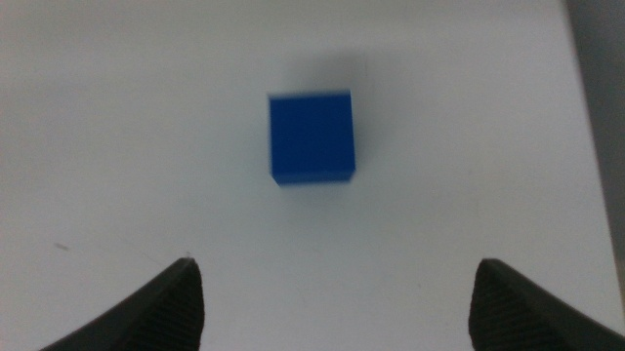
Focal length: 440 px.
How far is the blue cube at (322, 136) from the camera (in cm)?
24.7
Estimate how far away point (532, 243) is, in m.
0.298
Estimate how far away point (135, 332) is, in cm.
8.0
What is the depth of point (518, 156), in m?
0.304
